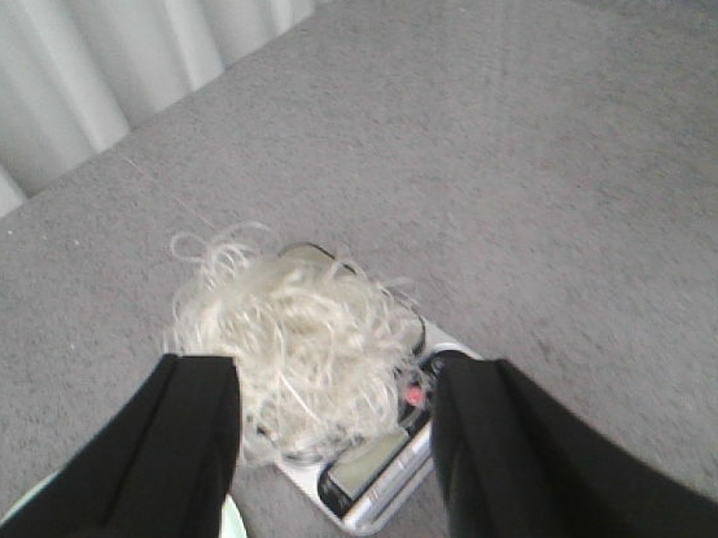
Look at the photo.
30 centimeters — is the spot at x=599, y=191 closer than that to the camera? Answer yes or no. No
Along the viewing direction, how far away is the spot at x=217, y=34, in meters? 0.722
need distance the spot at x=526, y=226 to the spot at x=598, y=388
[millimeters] 153
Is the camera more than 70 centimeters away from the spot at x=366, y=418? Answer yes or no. No
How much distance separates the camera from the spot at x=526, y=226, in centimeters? 54.2
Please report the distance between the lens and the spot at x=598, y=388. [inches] 17.6
